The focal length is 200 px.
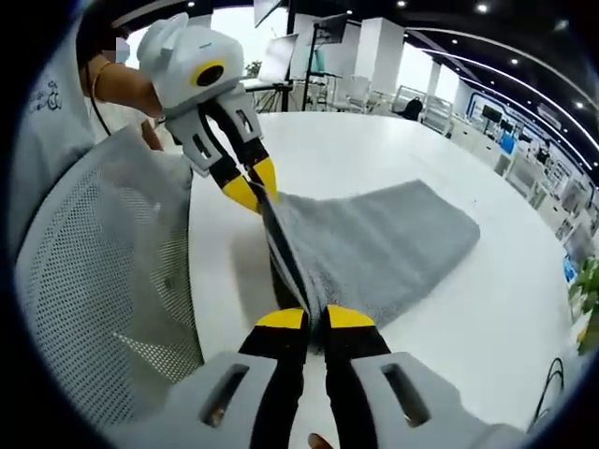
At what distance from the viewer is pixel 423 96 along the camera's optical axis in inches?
86.73

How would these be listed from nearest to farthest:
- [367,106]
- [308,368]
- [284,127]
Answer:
1. [308,368]
2. [284,127]
3. [367,106]

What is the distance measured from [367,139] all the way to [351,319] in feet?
1.862

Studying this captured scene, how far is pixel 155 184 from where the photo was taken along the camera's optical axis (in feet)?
0.713

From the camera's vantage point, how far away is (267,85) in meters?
0.660

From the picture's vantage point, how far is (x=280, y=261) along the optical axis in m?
0.149

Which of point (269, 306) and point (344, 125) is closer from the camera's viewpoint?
point (269, 306)

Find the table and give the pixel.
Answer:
(487, 317)

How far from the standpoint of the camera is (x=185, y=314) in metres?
0.152

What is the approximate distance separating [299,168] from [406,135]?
0.578m

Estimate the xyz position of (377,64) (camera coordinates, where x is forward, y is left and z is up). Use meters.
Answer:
(3.240, -1.528, 3.474)

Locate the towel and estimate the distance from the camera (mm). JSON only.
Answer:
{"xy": [384, 239], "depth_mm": 239}

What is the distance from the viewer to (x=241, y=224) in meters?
0.254

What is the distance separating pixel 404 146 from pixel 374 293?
55.1cm

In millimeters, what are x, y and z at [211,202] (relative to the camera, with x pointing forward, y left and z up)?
(280, 151, 25)

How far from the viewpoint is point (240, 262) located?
0.692 feet

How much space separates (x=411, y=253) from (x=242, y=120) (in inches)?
9.52

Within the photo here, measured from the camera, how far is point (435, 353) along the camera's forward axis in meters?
0.140

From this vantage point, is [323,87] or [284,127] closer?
[284,127]
